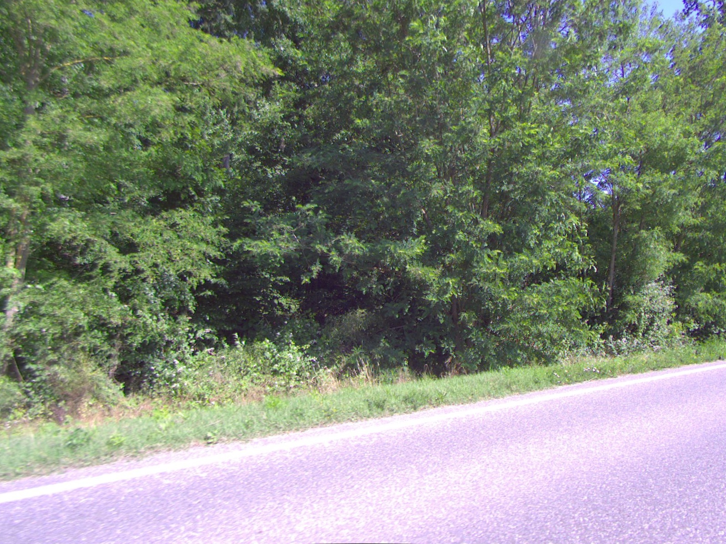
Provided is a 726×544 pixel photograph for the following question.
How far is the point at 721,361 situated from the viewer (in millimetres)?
8739

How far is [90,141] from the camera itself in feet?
21.7

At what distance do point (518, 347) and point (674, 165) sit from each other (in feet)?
24.7

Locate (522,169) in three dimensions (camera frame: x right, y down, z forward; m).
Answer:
(3.14, -1.93, 8.77)

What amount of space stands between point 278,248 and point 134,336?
10.0 ft

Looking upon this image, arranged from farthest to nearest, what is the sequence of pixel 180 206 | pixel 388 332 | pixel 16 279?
pixel 388 332 > pixel 180 206 > pixel 16 279

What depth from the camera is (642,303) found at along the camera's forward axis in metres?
13.3

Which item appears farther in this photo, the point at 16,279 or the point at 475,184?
the point at 475,184

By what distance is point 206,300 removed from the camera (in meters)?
11.6

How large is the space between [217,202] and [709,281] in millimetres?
18644

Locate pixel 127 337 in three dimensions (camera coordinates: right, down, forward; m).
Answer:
(-4.17, 1.11, 7.93)

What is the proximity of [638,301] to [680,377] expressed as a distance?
682 centimetres

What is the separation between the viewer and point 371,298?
1278cm

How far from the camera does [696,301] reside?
49.4 ft

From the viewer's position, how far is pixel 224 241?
10.7 meters

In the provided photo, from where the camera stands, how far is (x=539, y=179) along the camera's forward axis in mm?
8933

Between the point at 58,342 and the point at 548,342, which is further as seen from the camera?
the point at 548,342

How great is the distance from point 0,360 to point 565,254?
36.8 feet

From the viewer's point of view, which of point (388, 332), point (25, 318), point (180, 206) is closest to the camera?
point (25, 318)

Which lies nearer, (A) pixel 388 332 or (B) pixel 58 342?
(B) pixel 58 342

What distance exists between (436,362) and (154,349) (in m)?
7.08

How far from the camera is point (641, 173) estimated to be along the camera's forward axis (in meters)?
12.0

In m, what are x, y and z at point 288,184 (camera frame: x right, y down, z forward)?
(-2.17, -2.45, 13.04)
